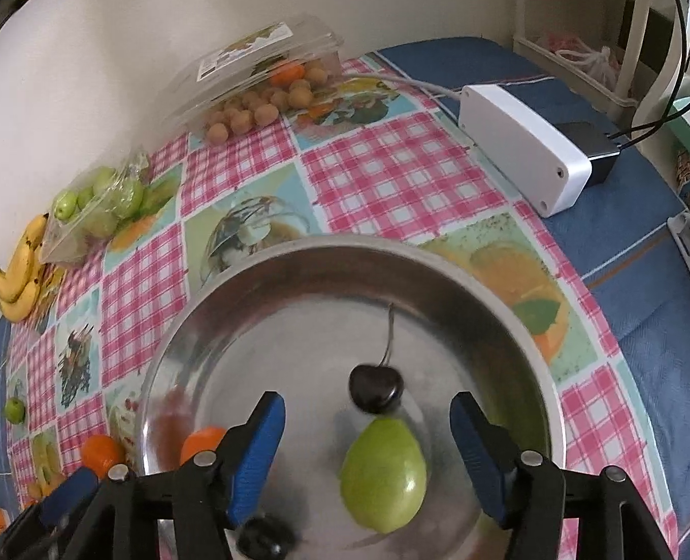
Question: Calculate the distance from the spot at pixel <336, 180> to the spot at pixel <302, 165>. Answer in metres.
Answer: 0.039

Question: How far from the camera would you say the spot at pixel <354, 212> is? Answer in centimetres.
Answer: 21.6

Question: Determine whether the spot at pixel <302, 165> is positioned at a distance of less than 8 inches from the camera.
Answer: no

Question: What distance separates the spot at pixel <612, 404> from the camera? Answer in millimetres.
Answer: 118

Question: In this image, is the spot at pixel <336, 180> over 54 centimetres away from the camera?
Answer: no

